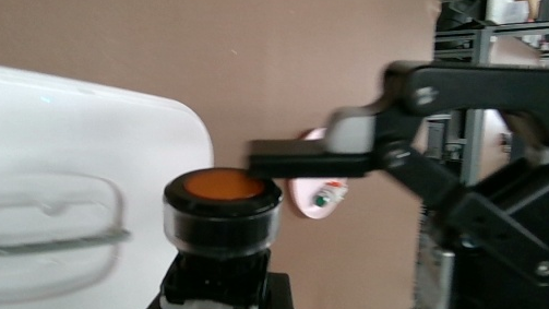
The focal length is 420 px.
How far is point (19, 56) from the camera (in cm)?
43.1
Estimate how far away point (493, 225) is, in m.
0.13
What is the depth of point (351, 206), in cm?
99.0
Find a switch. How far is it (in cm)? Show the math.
Pixel: (222, 197)
Opposite edges: (162, 281), (267, 289)
Span in the image = √((267 − 162)² + (289 − 281)²) = 105 px
Real span ≈ 2.9 cm
Depth = focal length × real span ÷ span in the image = 420 × 2.9 ÷ 105 = 11.6 cm
